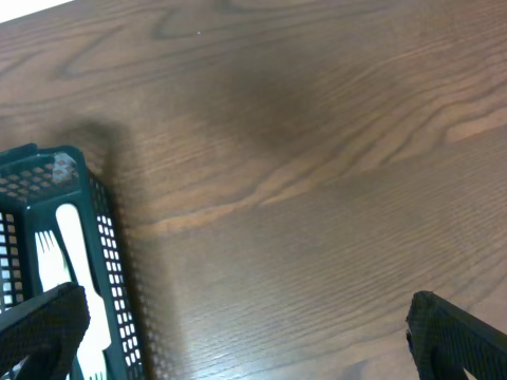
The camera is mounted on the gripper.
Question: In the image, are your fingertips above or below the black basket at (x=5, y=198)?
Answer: Below.

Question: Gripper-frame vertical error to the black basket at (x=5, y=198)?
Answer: Down by 8.7cm.

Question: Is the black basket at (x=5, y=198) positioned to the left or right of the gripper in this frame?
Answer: Left.

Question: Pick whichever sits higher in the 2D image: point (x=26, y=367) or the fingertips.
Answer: The fingertips.

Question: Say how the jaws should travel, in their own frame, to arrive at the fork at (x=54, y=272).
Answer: Left by 20.4cm, down by 16.1cm and forward by 21.9cm.

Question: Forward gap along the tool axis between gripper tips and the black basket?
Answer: 24.6cm.

